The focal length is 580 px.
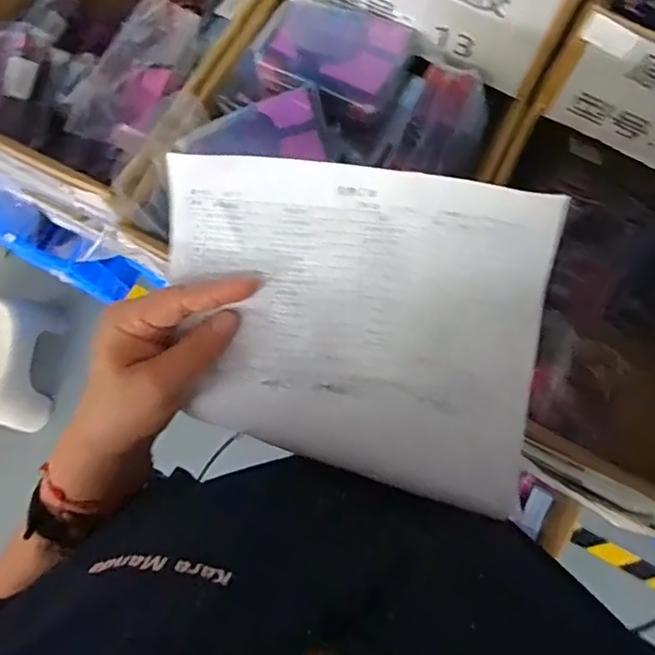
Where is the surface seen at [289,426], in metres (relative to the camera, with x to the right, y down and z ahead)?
(-0.023, 0.061, 0.370)

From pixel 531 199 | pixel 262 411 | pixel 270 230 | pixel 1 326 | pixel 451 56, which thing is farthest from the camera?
pixel 1 326

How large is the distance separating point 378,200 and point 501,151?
15.6 centimetres

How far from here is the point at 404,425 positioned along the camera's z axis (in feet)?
1.191

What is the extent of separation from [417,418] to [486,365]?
0.055m

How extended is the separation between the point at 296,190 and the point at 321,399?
0.130m

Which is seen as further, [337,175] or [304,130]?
[304,130]

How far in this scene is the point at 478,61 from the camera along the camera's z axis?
16.14 inches

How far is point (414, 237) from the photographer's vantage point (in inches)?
12.77

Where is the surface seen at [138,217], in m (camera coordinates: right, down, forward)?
(-0.134, -0.079, 0.412)

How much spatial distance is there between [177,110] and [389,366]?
0.249 m

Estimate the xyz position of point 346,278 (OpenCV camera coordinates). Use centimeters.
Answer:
(1.1, -2.9, 33.7)

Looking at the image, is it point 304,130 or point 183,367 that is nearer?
point 183,367

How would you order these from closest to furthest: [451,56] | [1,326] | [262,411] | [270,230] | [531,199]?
[531,199] < [270,230] < [262,411] < [451,56] < [1,326]

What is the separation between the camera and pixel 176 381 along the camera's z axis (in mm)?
337

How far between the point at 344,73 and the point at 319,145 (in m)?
0.060

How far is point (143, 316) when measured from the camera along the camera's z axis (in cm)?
32.9

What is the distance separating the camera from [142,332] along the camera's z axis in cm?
33.0

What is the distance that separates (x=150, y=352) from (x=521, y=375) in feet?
0.701

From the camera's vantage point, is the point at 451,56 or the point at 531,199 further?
the point at 451,56

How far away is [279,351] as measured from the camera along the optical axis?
351 millimetres

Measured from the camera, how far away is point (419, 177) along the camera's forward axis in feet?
1.013

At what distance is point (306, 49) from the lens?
1.332 feet
